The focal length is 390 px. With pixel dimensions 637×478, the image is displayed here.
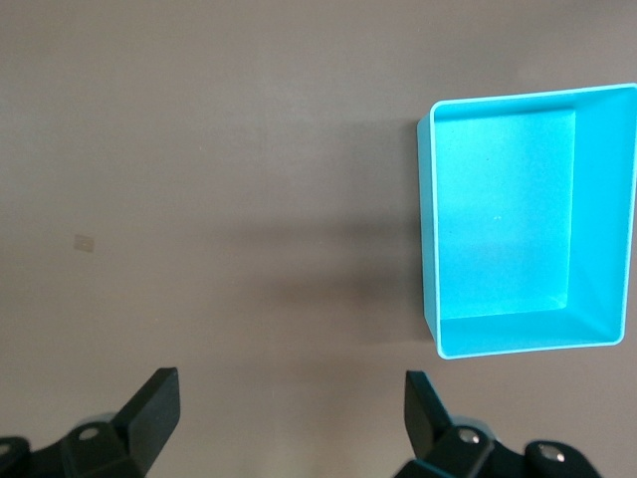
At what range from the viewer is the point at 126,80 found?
528 mm

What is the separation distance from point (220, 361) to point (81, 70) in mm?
467

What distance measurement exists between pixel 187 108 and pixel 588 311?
634 millimetres

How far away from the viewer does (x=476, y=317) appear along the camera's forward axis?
1.934 feet

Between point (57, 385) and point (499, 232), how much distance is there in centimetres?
73.5

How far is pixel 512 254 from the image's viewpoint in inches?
22.53

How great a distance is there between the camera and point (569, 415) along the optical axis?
24.63 inches

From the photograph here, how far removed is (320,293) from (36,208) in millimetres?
439

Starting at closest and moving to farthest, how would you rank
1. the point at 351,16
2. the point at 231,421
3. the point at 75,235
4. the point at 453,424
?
the point at 453,424 < the point at 351,16 < the point at 75,235 < the point at 231,421

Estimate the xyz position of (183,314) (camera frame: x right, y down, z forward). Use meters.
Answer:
(-0.212, 0.114, 0.592)

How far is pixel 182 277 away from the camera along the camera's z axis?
58.1 centimetres

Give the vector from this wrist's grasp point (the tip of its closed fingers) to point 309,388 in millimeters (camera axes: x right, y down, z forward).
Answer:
(-8, 178, 453)

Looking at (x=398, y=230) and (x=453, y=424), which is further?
(x=398, y=230)

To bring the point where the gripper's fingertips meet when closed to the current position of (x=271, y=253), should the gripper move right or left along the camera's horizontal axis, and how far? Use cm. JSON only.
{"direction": "left", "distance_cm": 6.3}

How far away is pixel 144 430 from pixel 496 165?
1.812 feet

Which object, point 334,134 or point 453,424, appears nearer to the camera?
point 453,424

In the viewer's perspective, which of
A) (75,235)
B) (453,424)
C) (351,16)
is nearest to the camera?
(453,424)

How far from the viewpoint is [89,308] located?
59.1cm

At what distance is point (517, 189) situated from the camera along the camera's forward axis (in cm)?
55.5

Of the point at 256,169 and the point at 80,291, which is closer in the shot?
the point at 256,169

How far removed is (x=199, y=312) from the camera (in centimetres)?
59.2

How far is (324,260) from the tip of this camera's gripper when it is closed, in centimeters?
41.4

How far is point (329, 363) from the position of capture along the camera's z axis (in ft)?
1.99

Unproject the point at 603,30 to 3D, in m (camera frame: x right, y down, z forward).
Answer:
(0.381, -0.283, 0.515)

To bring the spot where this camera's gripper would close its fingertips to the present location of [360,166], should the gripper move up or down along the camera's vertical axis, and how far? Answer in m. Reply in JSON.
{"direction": "up", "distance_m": 0.165}

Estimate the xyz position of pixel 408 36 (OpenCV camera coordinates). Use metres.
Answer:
(0.118, -0.276, 0.517)

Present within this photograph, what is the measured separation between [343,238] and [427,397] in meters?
0.45
